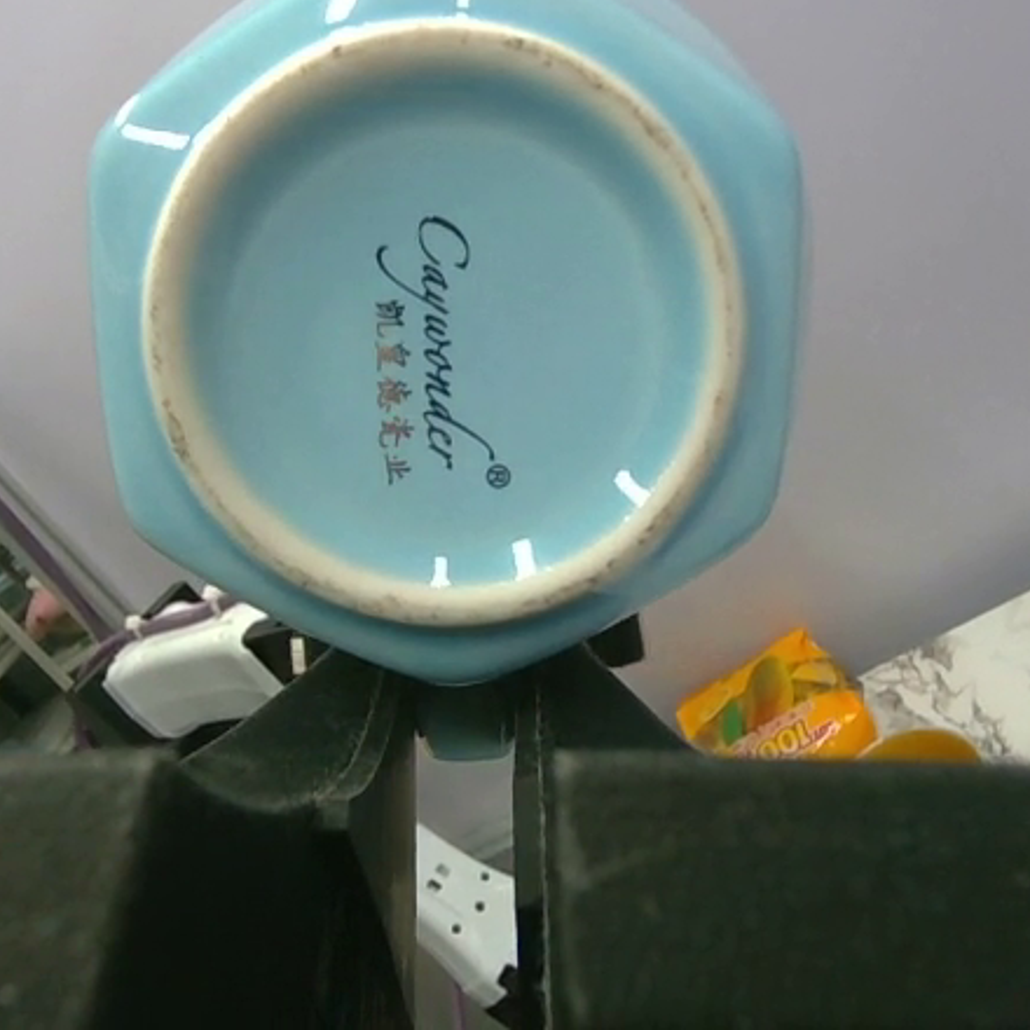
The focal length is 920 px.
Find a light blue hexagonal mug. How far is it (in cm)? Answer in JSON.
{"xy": [448, 228], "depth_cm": 7.1}
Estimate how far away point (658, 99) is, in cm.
6.9
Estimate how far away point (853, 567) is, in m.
0.771
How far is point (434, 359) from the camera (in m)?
0.074
